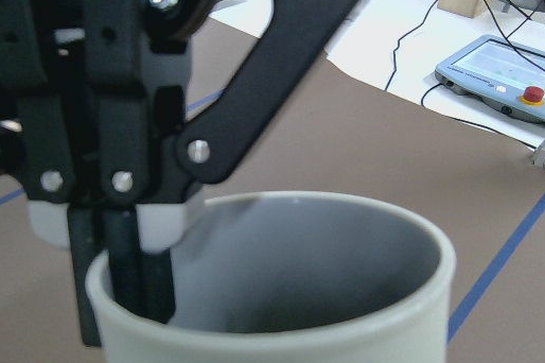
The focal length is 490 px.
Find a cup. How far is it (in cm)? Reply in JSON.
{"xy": [303, 338], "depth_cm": 9.3}
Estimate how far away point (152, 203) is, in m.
0.121
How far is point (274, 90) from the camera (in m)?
0.103
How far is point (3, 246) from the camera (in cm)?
45.5
